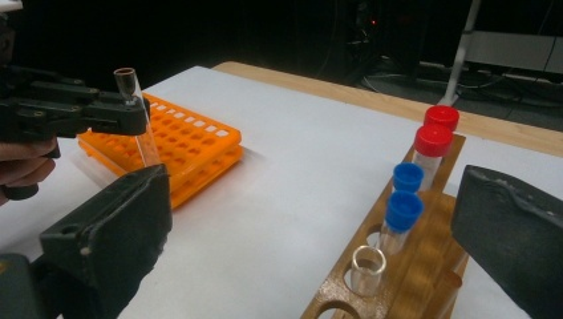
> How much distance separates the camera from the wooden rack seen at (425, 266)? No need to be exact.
23 centimetres.
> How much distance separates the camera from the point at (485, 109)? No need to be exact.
153 centimetres.
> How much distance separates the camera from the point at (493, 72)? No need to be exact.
179 centimetres.
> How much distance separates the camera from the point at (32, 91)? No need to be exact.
23 centimetres.
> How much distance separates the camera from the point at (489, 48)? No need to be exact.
138 centimetres.
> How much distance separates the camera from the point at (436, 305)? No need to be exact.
16 centimetres.
